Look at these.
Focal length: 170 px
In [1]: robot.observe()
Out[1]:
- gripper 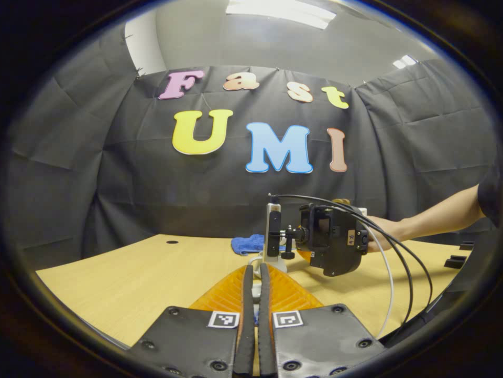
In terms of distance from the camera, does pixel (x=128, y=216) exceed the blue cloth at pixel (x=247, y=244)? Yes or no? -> Yes.
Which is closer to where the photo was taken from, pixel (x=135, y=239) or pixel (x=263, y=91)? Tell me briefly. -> Pixel (x=135, y=239) is closest.
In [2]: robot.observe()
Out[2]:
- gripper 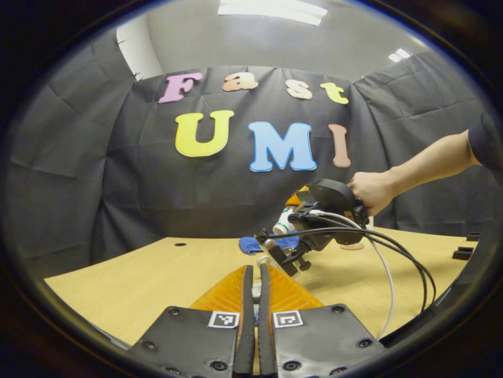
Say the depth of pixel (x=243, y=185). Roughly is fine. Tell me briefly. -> 34 inches, roughly.
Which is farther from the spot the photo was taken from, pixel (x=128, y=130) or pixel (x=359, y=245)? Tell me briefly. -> Probably pixel (x=128, y=130).
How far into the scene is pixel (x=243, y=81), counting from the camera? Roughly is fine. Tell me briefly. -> Close to 39 inches.
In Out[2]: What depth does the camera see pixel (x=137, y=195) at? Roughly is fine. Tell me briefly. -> Approximately 32 inches.
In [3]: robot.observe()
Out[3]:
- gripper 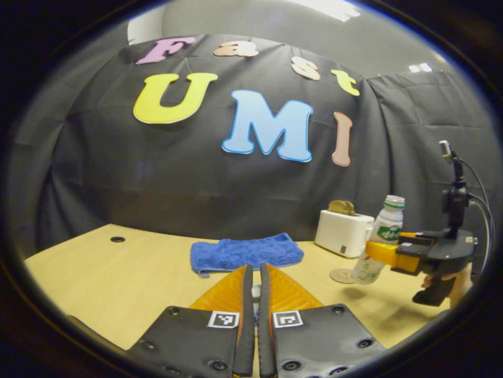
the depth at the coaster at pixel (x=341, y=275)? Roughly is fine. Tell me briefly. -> Somewhere near 14 inches.
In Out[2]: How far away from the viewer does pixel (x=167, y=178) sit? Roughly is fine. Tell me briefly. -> Roughly 33 inches.
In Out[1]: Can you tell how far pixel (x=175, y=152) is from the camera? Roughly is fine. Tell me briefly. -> That's 33 inches.
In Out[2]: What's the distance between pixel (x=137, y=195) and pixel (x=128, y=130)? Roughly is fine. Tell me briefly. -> About 21 inches, straight-line.
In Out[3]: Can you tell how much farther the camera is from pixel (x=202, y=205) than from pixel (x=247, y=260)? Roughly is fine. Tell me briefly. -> My estimate is 7 inches.
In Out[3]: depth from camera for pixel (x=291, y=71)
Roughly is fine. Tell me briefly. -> I'd say 27 inches.
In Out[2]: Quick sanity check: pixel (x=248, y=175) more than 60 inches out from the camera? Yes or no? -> No.
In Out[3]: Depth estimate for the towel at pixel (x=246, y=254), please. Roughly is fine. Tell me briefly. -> Looks like 18 inches.
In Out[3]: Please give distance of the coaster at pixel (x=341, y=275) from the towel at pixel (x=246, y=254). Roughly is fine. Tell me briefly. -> About 12 inches.
